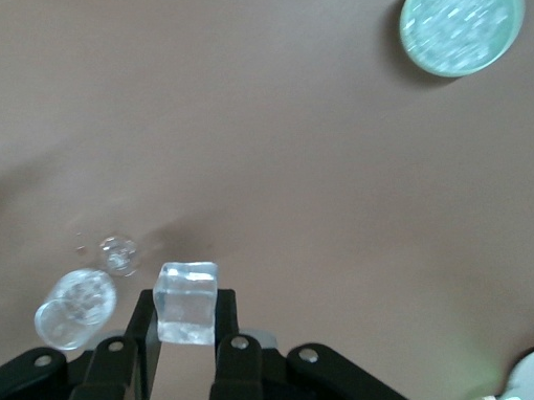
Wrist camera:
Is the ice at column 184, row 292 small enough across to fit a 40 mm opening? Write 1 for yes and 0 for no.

1

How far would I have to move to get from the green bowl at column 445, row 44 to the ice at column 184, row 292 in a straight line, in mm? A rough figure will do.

509

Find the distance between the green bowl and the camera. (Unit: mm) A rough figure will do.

506

